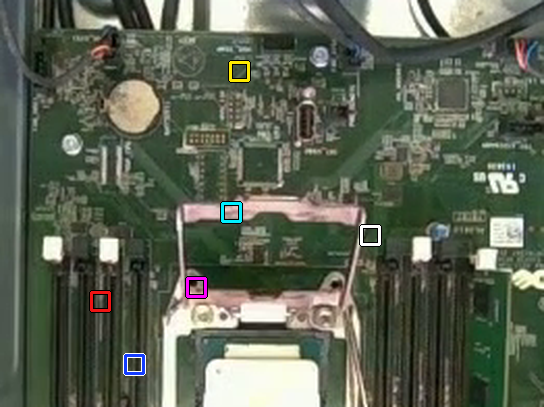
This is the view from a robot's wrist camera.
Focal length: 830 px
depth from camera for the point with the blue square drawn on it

It's 12.3 in away.

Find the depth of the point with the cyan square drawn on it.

Depth: 12.3 in.

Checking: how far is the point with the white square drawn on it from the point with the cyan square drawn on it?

My estimate is 2.1 in.

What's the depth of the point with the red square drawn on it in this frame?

The depth is 12.2 in.

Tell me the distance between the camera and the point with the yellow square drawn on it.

12.6 in.

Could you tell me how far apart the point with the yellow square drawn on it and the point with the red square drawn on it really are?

They're about 4.1 in apart.

